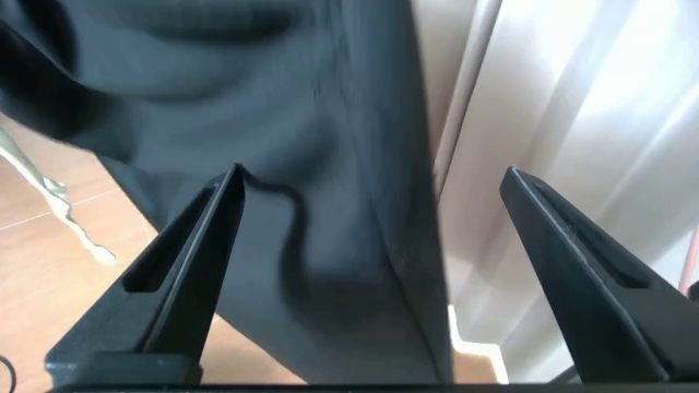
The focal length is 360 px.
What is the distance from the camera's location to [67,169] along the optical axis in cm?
148.6

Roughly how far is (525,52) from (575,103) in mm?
113

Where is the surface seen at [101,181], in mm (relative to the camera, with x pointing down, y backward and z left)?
(-66, -1455, 1029)

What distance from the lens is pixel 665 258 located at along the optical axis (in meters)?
0.539

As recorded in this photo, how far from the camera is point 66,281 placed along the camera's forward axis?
114.7 centimetres

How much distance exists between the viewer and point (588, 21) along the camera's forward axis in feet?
1.559

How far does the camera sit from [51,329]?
3.419 ft

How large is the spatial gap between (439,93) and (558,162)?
284 mm

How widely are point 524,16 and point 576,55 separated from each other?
0.100m

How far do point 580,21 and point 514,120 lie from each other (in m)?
0.193

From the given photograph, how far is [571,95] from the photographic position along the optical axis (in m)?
0.538

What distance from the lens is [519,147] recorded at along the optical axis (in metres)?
0.665

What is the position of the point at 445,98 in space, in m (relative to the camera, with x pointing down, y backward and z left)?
(-0.217, -0.765, -0.217)

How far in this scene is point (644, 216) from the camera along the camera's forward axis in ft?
1.743

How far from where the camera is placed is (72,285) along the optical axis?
3.738ft

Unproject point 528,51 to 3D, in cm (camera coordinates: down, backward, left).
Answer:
(-23.7, -56.3, -29.7)
